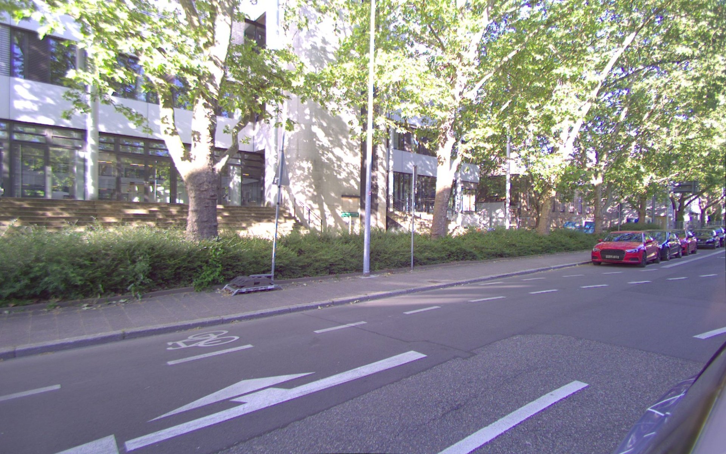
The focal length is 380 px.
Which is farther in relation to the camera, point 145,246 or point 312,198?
point 312,198

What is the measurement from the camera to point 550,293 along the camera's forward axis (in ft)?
27.9

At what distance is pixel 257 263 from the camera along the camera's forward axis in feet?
29.1

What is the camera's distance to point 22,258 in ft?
20.6

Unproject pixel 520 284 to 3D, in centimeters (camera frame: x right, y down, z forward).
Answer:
(428, 157, 988)

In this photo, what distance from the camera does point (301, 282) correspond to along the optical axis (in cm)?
911

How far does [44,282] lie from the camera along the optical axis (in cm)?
628

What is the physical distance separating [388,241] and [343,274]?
2.82 m

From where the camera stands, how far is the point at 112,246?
709 cm

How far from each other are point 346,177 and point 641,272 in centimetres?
1343

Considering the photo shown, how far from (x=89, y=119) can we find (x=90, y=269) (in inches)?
394

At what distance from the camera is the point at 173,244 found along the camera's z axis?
782cm

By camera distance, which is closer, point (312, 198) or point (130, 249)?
point (130, 249)

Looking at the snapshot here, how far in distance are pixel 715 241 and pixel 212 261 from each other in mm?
34826

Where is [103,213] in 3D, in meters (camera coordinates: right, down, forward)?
(-8.98, -0.30, 13.26)

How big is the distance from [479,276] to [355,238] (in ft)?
13.2

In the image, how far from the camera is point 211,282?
8.04m

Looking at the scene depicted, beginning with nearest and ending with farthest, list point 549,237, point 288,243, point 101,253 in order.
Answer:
point 101,253, point 288,243, point 549,237

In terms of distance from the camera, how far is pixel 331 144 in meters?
19.8

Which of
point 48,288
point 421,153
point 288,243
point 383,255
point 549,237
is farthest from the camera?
point 421,153

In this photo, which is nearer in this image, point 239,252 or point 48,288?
point 48,288

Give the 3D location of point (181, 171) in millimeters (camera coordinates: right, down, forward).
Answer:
(-4051, -1138, 8607)

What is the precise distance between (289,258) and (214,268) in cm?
193
